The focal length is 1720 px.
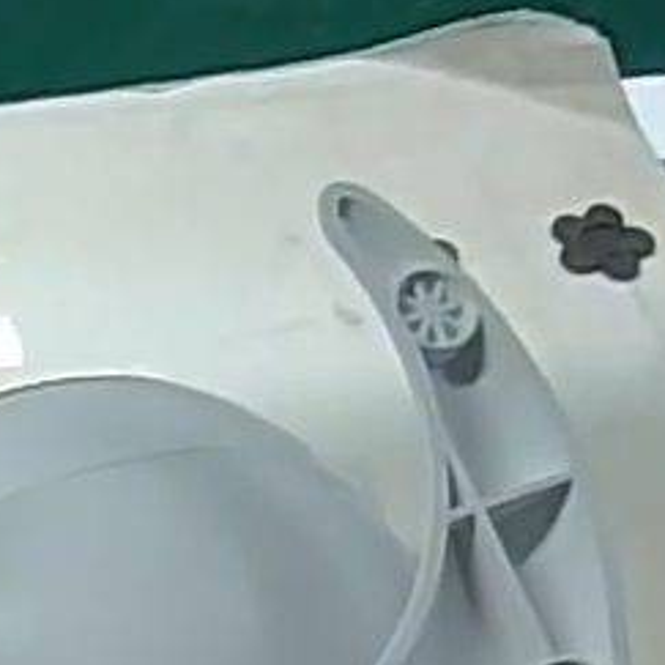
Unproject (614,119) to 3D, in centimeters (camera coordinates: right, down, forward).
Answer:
(7.9, -6.0, 49.9)

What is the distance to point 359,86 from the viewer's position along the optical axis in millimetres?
495

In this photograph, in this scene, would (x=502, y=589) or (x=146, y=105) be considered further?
(x=146, y=105)

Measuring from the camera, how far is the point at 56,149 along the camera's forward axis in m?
0.464

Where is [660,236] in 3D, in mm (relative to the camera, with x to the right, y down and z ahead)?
(87, -25, 470)

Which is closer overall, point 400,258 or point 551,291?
point 400,258

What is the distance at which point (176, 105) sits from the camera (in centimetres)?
48.3

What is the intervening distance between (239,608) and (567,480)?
0.046 meters

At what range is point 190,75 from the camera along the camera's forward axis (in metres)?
0.496

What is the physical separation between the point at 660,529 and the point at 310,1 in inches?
8.46

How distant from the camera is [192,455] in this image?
23.9 centimetres

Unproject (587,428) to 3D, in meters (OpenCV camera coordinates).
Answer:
(0.062, 0.024, 0.428)

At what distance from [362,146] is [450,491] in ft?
0.875

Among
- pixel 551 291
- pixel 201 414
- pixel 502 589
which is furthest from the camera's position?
pixel 551 291

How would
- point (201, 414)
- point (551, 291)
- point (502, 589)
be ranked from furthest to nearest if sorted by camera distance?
point (551, 291)
point (201, 414)
point (502, 589)

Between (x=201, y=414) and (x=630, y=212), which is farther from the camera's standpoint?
(x=630, y=212)

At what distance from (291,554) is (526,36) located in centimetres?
31.1

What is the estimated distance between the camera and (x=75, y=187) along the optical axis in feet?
1.486

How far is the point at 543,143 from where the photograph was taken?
1.591 ft

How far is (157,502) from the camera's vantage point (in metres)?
0.232

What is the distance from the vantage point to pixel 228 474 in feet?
0.778

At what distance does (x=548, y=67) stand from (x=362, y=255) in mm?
288

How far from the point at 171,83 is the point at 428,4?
99mm
